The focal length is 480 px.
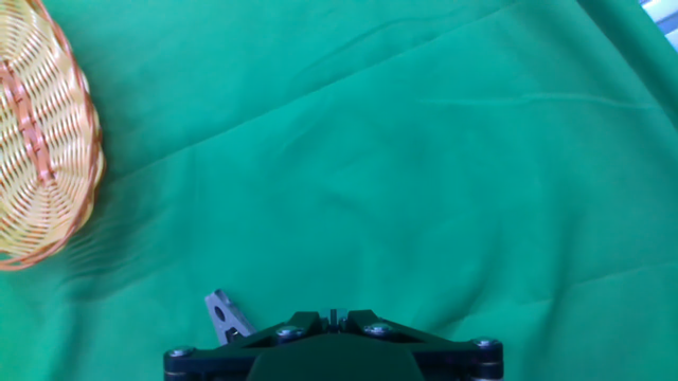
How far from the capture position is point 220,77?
13.30 inches

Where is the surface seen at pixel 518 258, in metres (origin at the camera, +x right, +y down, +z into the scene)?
(0.113, 0.047, 0.308)

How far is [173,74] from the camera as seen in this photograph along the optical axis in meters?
0.343

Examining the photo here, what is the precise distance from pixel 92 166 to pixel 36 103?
0.082 meters

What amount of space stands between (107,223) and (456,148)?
25.6cm

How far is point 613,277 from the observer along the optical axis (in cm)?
30.0

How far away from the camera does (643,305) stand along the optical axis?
0.297 m

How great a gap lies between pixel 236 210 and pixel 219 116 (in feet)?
0.220

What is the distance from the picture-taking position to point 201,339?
34.3cm

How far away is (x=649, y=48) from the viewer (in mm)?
292

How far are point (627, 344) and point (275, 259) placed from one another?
0.760ft

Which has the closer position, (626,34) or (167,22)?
(626,34)

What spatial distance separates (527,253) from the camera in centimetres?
30.7

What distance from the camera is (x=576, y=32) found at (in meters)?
0.300

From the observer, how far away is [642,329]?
29.8cm

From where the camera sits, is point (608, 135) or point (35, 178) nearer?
point (608, 135)

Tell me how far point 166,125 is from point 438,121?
191mm

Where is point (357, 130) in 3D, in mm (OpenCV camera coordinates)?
(10, -38, 323)

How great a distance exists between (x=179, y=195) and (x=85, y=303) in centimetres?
11.0

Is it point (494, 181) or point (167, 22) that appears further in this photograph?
point (167, 22)

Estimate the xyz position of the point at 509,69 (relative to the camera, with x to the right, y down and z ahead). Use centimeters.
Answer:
(10.7, -7.5, 30.7)
